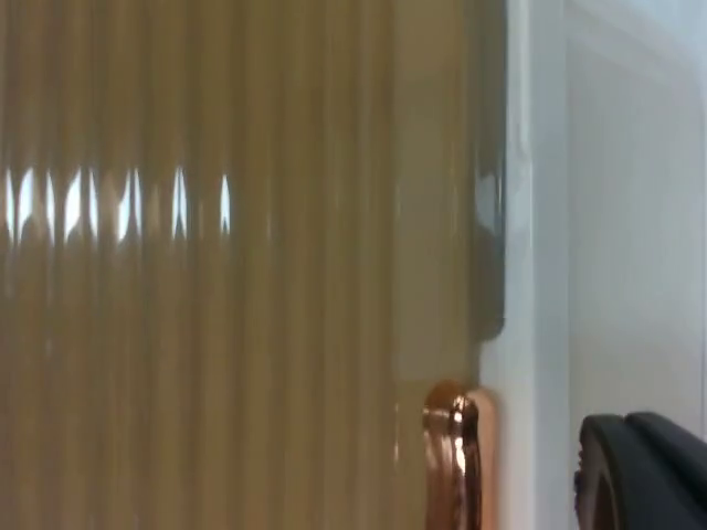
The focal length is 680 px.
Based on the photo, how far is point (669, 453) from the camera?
0.328 ft

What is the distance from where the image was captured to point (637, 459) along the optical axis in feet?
0.322

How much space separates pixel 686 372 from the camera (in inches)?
9.82

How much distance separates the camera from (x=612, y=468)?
9.8 centimetres

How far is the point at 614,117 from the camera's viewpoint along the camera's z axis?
250 mm

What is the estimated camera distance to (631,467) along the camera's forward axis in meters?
0.096

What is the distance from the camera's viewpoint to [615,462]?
3.87 inches

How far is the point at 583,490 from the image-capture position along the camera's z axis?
11.7cm
